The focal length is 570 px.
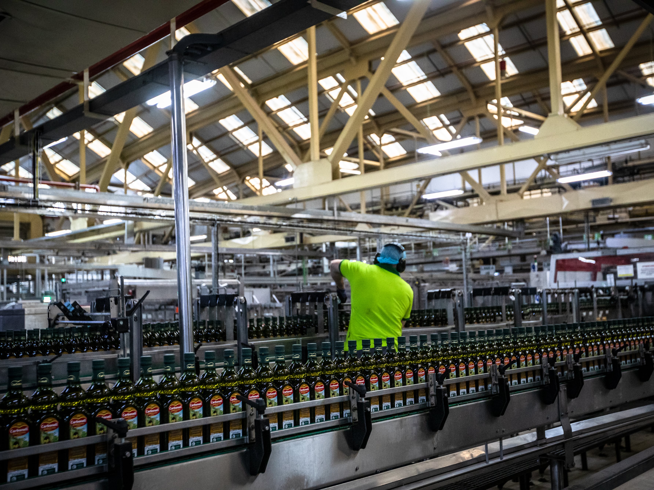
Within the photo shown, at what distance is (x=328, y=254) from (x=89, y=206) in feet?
18.7

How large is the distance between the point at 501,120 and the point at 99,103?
8.05 meters

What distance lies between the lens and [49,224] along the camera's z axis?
20.4 meters

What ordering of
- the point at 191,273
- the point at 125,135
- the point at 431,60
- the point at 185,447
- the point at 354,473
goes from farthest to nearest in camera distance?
the point at 431,60 > the point at 125,135 > the point at 191,273 > the point at 354,473 > the point at 185,447

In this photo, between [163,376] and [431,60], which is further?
[431,60]

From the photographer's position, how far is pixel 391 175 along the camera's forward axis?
812 cm

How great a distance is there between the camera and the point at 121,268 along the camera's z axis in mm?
9572

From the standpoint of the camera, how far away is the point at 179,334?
393 centimetres

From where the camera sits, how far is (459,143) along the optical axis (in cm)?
827

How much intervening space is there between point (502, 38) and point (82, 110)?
1022 cm

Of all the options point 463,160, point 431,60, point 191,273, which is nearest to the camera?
point 191,273

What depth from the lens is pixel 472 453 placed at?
138 inches

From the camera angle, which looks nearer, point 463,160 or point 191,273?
point 191,273

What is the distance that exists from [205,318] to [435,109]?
405 inches

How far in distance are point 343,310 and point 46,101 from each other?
439cm

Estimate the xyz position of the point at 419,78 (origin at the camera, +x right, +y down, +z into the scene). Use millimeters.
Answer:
(2257, -4070, 13986)

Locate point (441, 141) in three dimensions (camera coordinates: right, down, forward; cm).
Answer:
(187, -169, 932)

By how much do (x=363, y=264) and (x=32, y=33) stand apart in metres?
2.54

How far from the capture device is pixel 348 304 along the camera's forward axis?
7.42 meters

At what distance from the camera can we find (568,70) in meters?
12.9

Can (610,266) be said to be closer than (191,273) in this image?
No

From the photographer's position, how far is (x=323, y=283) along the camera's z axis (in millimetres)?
14104

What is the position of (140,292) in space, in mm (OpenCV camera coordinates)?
(-2395, 606, 7417)
